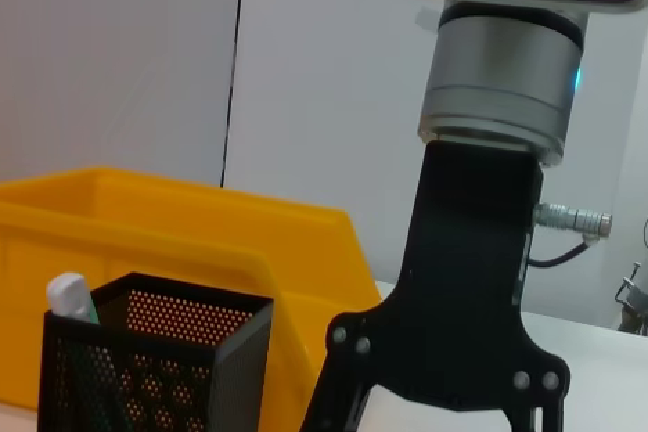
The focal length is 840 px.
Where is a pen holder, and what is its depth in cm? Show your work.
Pixel: (147, 411)
Endpoints: (39, 406), (257, 419)
Size in the image = √((257 − 39)² + (419 − 406)²) = 218 px
Actual size ≈ 9.3 cm
Distance = focal length × actual size / size in the image = 840 × 9.3 / 218 = 35.8 cm
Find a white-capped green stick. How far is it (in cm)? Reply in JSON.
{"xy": [75, 297], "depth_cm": 33.7}
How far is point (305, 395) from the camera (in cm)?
43.4
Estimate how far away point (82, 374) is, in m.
0.34
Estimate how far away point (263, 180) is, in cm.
88.2
